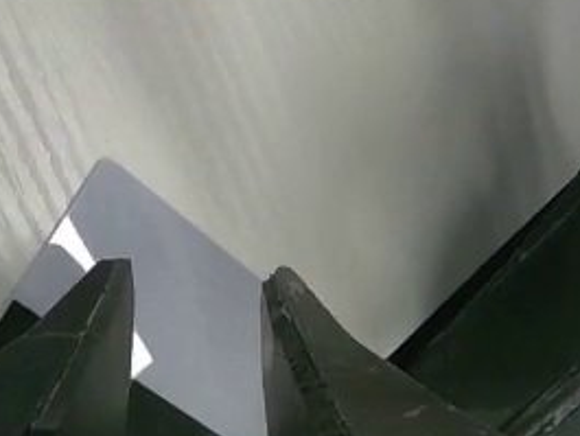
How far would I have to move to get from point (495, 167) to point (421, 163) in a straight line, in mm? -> about 31 millimetres
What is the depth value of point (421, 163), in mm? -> about 236 millimetres
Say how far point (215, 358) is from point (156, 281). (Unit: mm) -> about 24 millimetres
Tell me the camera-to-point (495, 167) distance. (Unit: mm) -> about 256 millimetres
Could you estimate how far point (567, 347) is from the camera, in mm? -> about 239 millimetres
